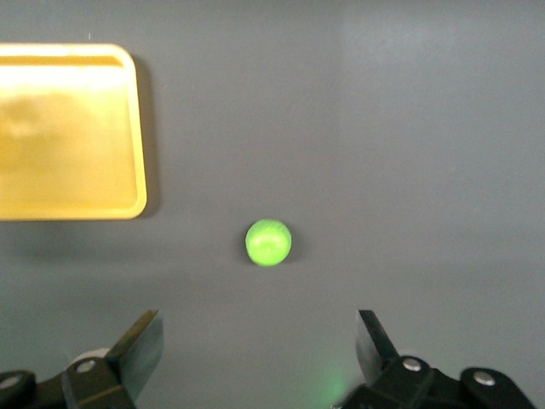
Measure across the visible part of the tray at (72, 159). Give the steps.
Actual size ≈ 26.9 cm
Edge pixels: (73, 44), (73, 218)
Size in the image = 218 − 44 = 174 px
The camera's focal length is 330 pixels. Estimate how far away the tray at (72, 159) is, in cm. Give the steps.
Distance = focal length × actual size ÷ size in the image = 330 × 26.9 ÷ 174 = 51.0 cm
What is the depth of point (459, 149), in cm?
55.7
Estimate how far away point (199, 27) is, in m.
0.508
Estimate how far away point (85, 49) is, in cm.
48.5
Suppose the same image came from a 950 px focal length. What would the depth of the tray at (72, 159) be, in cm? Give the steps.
Distance = focal length × actual size ÷ size in the image = 950 × 26.9 ÷ 174 = 146.9 cm
